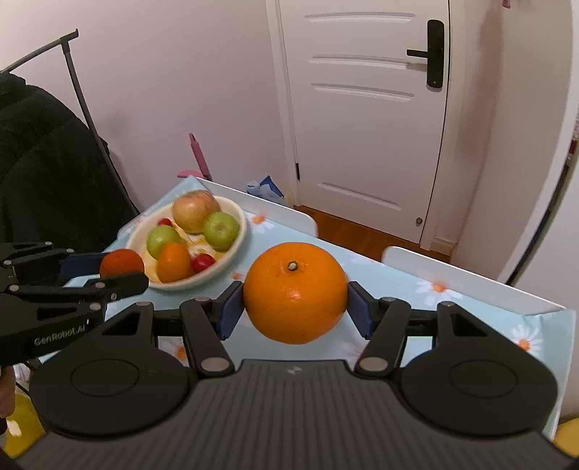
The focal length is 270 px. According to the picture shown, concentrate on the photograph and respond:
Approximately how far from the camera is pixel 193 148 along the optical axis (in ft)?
2.026

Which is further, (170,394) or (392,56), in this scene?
(392,56)

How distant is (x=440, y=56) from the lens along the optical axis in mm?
747

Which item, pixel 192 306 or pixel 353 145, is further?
pixel 353 145

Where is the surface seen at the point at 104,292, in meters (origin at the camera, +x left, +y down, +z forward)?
(0.113, 0.042, 0.130)

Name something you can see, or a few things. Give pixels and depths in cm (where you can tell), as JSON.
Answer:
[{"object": "bowl", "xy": [237, 240], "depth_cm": 36.0}, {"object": "yellowish apple", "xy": [195, 212], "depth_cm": 38.8}, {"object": "black garment", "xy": [43, 163]}]

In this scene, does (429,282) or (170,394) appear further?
(429,282)

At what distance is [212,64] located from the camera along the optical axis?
91.8 cm

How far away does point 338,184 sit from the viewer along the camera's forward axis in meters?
1.453

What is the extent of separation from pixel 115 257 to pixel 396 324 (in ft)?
0.634

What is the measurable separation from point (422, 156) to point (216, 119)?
2.939ft

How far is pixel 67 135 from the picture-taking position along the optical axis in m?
0.484

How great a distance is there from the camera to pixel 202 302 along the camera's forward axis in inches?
3.84

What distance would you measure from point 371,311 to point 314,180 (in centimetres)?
146.6

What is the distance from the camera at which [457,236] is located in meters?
1.176

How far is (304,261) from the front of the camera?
0.126 meters

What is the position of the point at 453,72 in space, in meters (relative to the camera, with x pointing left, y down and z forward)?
(-0.600, -0.558, 0.760)

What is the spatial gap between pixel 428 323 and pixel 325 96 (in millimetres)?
1258
